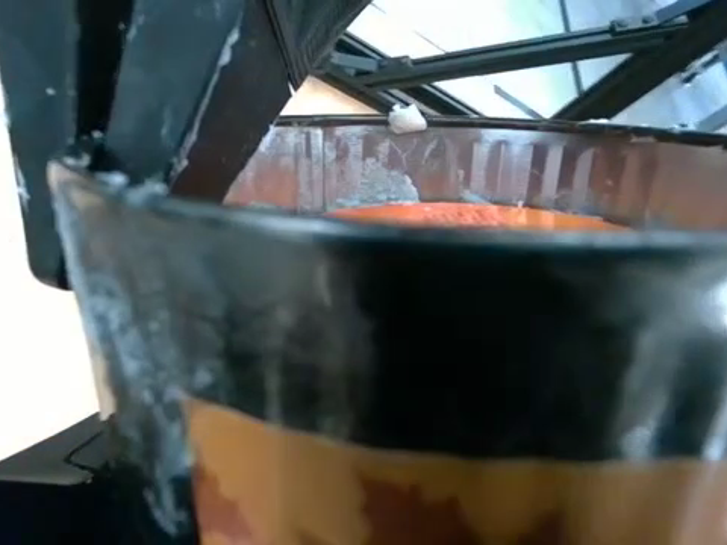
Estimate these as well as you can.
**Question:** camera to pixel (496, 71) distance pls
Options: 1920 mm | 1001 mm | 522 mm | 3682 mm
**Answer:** 522 mm

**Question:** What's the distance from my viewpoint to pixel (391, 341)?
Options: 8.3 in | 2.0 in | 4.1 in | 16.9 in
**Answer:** 2.0 in

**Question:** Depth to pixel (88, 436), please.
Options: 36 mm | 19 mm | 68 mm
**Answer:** 68 mm

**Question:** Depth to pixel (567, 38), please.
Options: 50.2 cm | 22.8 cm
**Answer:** 50.2 cm

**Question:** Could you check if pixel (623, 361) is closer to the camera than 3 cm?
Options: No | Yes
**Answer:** No

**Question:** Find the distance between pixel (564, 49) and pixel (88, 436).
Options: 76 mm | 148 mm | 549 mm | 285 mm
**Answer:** 549 mm

